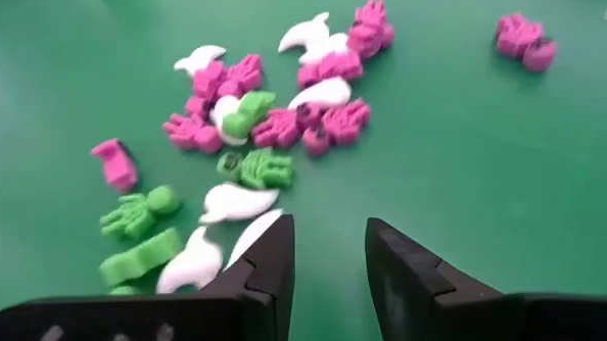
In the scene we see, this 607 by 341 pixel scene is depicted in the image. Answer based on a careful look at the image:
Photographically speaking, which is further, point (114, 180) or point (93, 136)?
point (93, 136)

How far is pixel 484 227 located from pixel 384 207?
0.124 feet

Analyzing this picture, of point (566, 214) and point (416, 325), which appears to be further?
point (566, 214)

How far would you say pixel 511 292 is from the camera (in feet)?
0.365

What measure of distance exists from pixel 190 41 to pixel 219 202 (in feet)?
0.472

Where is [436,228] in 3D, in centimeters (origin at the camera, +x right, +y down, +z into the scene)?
(5.2, 2.2, 12.9)

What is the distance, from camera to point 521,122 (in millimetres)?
148

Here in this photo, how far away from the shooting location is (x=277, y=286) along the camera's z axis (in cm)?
7.1

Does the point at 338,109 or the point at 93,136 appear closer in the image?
the point at 338,109

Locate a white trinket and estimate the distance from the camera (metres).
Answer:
(246, 234), 0.142 metres

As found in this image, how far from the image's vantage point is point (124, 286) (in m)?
0.138

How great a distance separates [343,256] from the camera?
5.12 inches

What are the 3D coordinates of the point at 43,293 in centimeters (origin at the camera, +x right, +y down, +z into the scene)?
(-11.7, 5.6, 14.6)

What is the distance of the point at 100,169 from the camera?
18.2cm

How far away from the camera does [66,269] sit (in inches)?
5.92

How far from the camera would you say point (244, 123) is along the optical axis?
0.162 meters

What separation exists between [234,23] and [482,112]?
0.175 meters

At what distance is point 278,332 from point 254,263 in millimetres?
18
